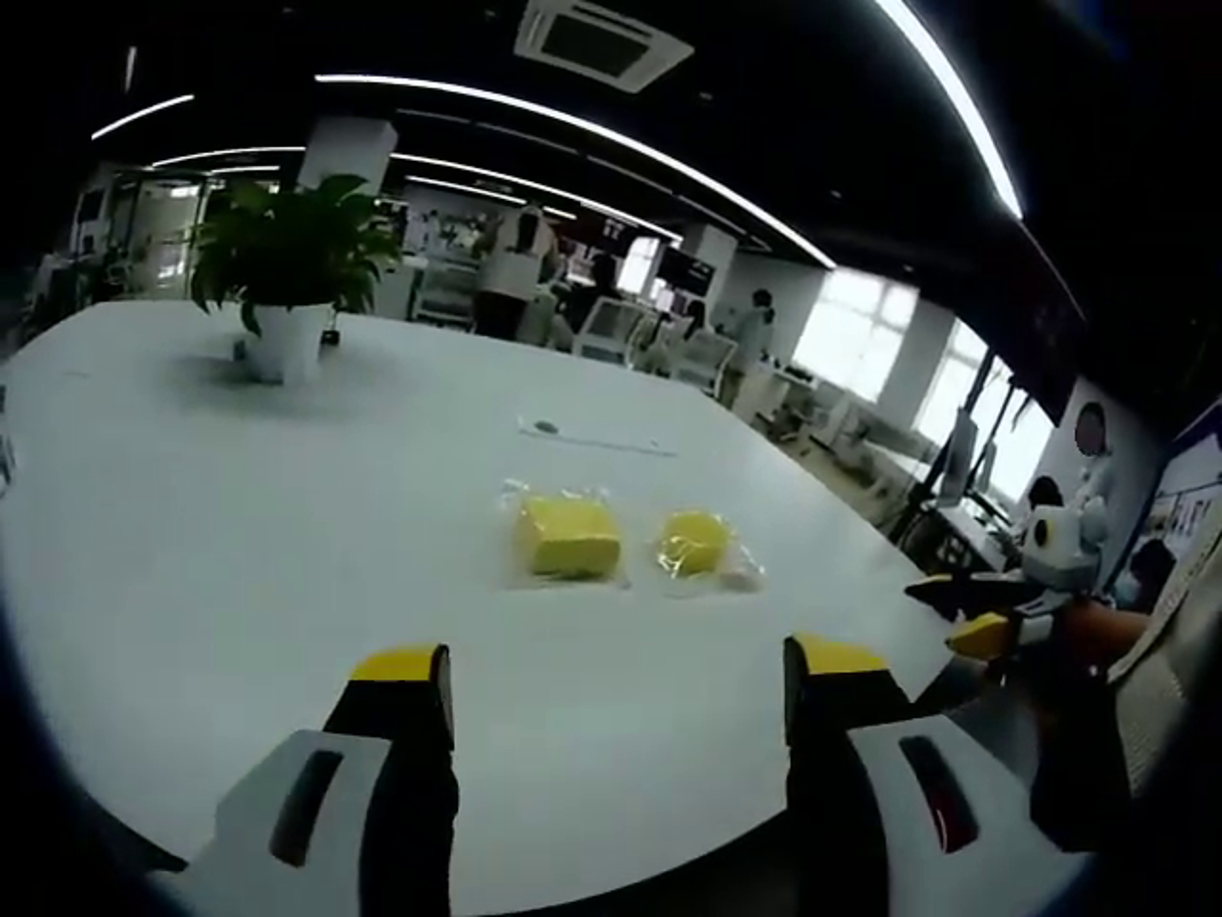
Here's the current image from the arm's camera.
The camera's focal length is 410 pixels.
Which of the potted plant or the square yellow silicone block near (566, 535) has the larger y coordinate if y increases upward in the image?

the potted plant

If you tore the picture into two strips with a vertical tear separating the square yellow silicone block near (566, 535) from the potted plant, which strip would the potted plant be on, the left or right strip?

left

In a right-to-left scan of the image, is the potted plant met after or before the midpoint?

after

